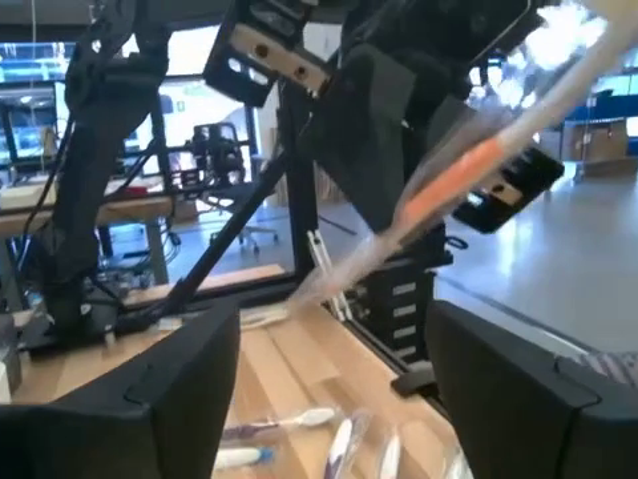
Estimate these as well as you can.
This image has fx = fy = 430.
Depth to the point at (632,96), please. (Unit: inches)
187.8

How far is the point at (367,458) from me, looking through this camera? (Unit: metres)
0.361

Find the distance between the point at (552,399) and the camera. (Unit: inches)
2.5

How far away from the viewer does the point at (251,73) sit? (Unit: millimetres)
213

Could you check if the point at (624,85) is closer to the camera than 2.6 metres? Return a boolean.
false

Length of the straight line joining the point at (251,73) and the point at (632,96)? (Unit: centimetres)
588.2

